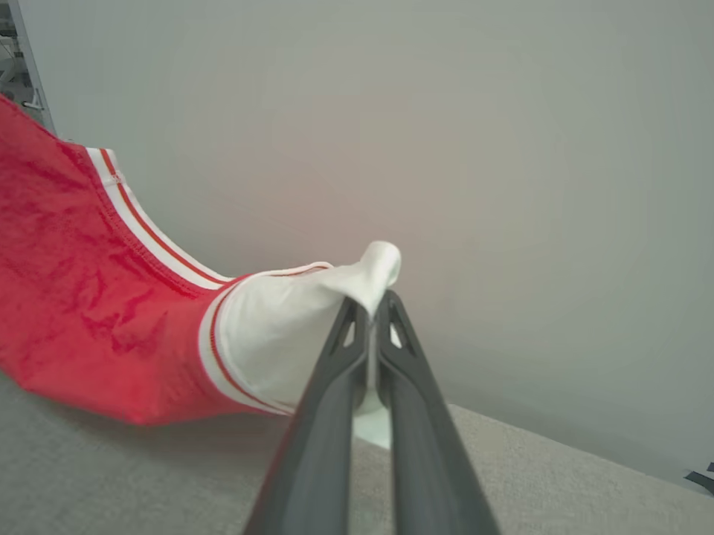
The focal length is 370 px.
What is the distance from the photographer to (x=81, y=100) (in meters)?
0.522

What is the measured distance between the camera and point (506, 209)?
38.3 centimetres

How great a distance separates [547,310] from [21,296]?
0.480 meters

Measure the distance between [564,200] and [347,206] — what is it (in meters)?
0.237

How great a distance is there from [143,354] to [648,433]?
58.6 centimetres

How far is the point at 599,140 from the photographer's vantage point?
323mm

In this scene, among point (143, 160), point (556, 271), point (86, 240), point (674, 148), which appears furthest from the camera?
point (143, 160)

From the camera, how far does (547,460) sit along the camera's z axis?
269 millimetres

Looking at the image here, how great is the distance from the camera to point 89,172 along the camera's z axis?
233 mm

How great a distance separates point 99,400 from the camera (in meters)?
0.194

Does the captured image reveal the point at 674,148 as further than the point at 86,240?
Yes

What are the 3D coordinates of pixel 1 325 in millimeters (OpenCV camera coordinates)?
(-215, 35, 213)

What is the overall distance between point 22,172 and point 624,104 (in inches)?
17.75

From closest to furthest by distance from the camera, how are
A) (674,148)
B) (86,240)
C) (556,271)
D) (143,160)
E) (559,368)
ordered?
(86,240)
(674,148)
(556,271)
(559,368)
(143,160)

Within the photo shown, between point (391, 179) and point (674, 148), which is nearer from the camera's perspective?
point (674, 148)

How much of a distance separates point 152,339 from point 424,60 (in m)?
0.327

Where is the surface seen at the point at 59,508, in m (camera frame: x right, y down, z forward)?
(-0.156, 0.127, 0.184)

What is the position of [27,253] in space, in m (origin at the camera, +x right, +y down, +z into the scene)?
(-0.211, -0.009, 0.227)

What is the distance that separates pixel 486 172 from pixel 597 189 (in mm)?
104

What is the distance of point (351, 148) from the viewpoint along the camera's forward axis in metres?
0.411

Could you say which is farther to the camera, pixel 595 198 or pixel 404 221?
pixel 404 221

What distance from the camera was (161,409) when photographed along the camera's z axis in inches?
7.38

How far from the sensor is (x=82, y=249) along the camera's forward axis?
9.34 inches
